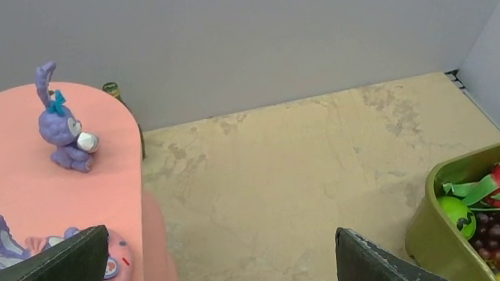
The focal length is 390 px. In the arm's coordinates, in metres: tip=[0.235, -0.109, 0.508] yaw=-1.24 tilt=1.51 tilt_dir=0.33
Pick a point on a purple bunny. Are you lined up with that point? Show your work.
Purple bunny: pixel (65, 132)
Going straight down, the gripper lands: below the image
Error right in the image ≈ -0.128 m
Error up in the image ≈ 0.141 m
Image right, in the arm's axes = (cos(yaw), sin(yaw)) = (cos(-1.24), sin(-1.24)) = (0.325, -0.946)
Image up, in the arm's axes = (-sin(yaw), cos(yaw)) = (0.946, 0.325)
Move = error right × image right + error up × image up = -0.128 × (0.325, -0.946) + 0.141 × (0.946, 0.325) = (0.092, 0.167) m
Goal = tip + move = (0.235, -0.109) + (0.092, 0.167) = (0.327, 0.058) m
Distance to move = √(0.092² + 0.167²) = 0.191 m
Lined up (within 0.02 m)? 0.191 ≥ 0.02, so no
